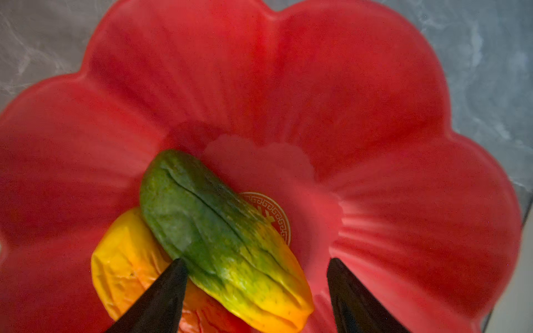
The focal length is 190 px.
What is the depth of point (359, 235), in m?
0.125
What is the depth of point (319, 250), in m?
0.136
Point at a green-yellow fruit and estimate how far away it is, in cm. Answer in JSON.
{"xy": [225, 236], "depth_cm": 9.5}
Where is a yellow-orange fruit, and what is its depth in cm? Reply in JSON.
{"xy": [127, 265], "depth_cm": 10.0}
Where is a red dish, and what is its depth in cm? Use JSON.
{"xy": [317, 86], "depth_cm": 9.4}
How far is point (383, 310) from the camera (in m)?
0.064
